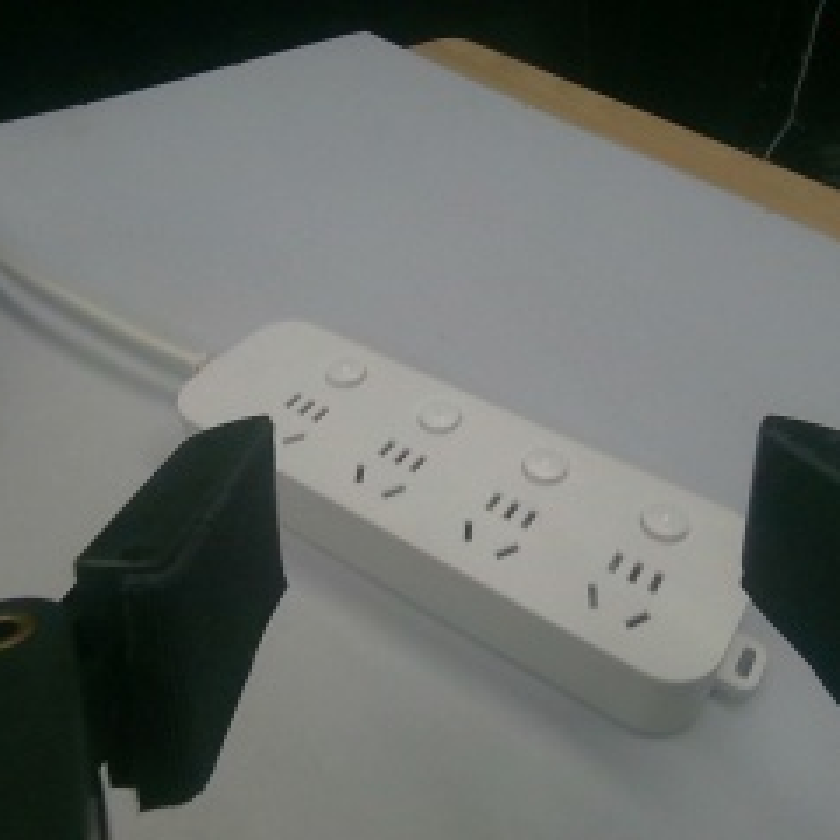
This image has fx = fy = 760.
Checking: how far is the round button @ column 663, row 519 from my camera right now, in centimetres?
about 23 centimetres
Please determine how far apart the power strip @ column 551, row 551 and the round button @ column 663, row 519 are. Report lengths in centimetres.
about 4 centimetres
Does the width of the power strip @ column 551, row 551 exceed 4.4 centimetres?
yes
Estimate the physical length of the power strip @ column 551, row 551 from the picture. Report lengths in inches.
about 8 inches
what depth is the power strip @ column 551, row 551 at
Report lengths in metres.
about 0.23 metres
